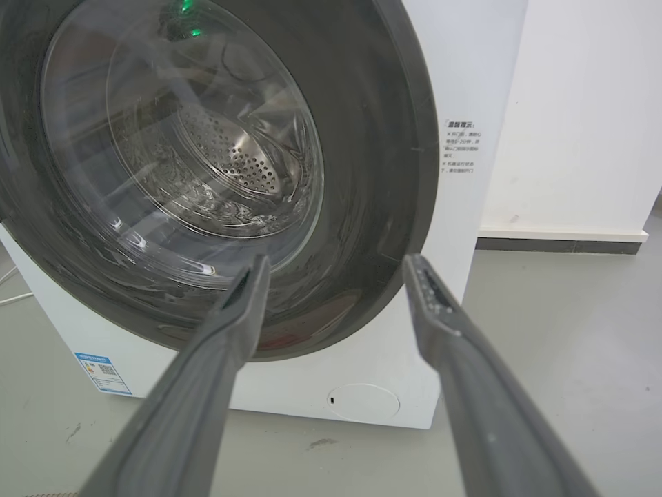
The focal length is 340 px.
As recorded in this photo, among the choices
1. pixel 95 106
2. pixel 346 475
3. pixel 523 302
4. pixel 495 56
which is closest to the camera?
pixel 495 56

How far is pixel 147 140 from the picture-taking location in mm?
409

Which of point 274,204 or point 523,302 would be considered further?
point 523,302

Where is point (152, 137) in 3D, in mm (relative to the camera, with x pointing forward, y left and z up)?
(407, 217, 135)

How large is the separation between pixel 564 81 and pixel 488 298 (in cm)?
52.9

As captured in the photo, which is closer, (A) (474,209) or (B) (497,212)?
(A) (474,209)

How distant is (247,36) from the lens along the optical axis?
285 mm

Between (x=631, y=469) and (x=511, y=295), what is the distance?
42.2 cm

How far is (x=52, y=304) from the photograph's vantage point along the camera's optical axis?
510mm

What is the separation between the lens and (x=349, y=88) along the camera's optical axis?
253 mm

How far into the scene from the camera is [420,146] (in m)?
0.255

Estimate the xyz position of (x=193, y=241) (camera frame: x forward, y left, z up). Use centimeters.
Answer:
(44.6, 18.2, 1.0)

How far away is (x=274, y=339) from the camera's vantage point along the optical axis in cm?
40.4

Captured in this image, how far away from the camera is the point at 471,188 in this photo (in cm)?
32.7

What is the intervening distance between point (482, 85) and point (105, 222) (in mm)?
435

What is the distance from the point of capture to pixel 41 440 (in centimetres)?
59.8

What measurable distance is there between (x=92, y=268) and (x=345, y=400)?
1.326 feet

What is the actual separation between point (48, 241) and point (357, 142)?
15.19 inches

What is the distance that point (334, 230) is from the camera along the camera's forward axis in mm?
337

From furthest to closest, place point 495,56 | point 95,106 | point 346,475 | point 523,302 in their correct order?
1. point 523,302
2. point 346,475
3. point 95,106
4. point 495,56

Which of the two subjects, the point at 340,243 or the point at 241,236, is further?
the point at 241,236

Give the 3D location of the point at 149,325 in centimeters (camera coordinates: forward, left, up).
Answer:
(43.4, 23.5, -9.9)

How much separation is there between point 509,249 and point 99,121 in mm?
1042
